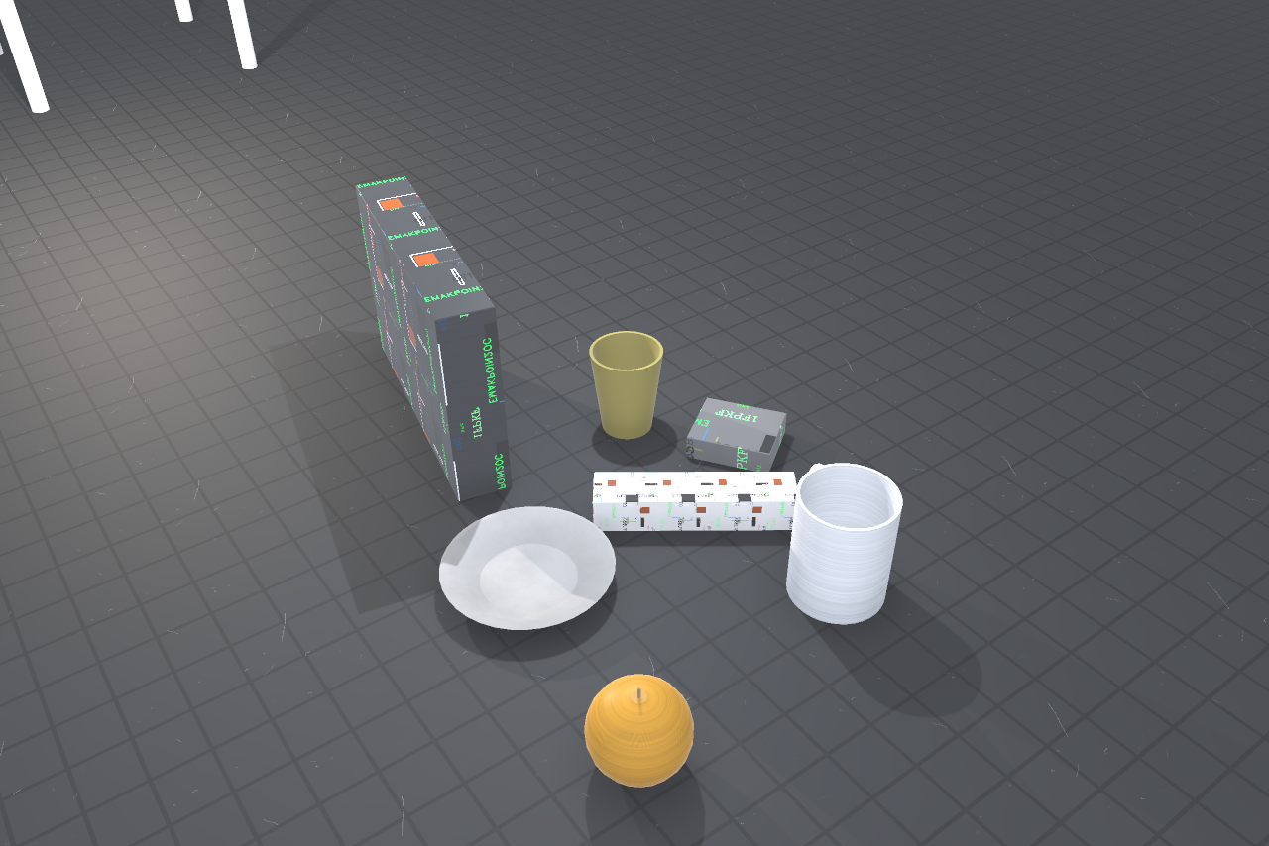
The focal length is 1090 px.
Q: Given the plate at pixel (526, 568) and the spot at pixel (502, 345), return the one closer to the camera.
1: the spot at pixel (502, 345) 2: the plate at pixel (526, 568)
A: 2: the plate at pixel (526, 568)
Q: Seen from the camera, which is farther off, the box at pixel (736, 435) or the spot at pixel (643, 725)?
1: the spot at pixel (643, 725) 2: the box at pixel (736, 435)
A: 2: the box at pixel (736, 435)
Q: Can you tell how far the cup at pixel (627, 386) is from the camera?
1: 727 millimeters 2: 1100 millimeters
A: 2: 1100 millimeters
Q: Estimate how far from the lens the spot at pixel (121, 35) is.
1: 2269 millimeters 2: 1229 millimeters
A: 1: 2269 millimeters
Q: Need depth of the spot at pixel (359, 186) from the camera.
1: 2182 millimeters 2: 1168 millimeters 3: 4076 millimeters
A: 2: 1168 millimeters
